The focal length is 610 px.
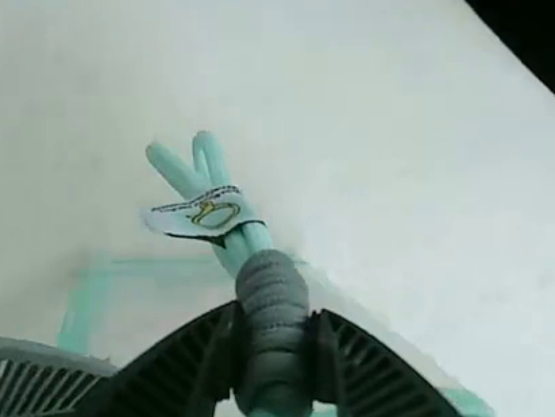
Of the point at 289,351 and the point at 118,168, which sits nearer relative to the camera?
the point at 289,351

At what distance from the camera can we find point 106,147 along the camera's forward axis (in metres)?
0.34

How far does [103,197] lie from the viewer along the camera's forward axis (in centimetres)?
33.0

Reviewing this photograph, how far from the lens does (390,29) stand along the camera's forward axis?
38.5 centimetres

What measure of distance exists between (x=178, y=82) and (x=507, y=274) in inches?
8.69

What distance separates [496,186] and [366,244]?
92 millimetres

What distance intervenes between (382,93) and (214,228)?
0.742 feet

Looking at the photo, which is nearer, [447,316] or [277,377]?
[277,377]

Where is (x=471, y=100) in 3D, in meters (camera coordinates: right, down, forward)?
(0.121, -0.067, 0.382)

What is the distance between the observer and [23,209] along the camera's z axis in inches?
12.60

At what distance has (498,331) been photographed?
34.9 centimetres

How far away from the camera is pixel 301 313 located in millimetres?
136

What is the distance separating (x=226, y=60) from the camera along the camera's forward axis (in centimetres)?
36.2

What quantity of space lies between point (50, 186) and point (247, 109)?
0.12m

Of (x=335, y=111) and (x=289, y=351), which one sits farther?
(x=335, y=111)

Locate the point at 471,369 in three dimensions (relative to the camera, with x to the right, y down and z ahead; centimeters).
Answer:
(10.8, 8.9, 34.0)

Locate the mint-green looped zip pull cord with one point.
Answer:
(205,185)

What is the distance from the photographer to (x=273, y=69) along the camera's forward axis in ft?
1.20
